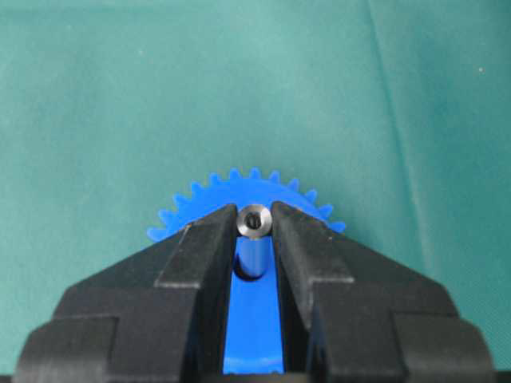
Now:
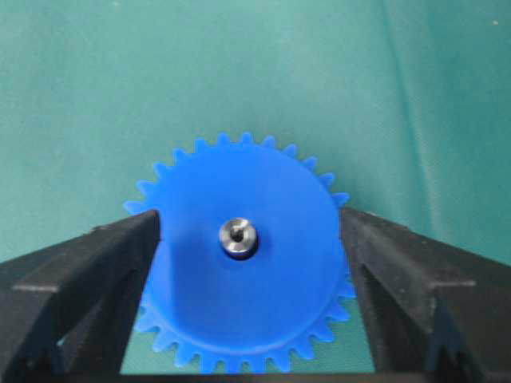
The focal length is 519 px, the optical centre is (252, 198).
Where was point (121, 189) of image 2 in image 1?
[143, 218]
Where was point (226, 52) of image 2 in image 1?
[237, 95]
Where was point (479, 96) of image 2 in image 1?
[465, 137]
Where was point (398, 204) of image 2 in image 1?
[390, 234]
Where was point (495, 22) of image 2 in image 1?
[480, 69]
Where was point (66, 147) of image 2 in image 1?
[95, 179]
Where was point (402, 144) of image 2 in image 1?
[394, 180]
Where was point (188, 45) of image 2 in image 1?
[203, 89]
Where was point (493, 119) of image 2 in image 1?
[477, 157]
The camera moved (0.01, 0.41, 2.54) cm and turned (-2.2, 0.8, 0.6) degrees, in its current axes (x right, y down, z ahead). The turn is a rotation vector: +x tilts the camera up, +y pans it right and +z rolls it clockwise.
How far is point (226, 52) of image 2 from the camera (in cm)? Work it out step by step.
Match in image 1: (237, 95)
Lens distortion: small
Corrected for the turn = (237, 95) rotated by (2.2, -0.8, -0.6) degrees = (228, 74)
Disparity in y = 74 − 52 = 22 px
Pixels from centre = 74 − 198 = -124 px
Depth = (focal length × move down − pixels from centre × move ahead) ÷ disparity = (519 × 0.41 − (-124) × 2.54) ÷ 22 = (212.79 − (-314.96)) ÷ 22 = 527.75 ÷ 22 = 24.0 cm
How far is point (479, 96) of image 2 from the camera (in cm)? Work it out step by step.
Match in image 1: (465, 137)
Lens distortion: small
Corrected for the turn = (465, 137) rotated by (2.2, -0.8, -0.6) degrees = (457, 115)
Disparity in x = 457 − 479 = -22 px
Pixels from centre = 457 − 252 = 205 px
Depth = (focal length × move right − pixels from centre × move ahead) ÷ disparity = (519 × 0.01 − 205 × 2.54) ÷ (-22) = (5.19 − 520.7) ÷ (-22) = -515.51 ÷ (-22) = 23.4 cm
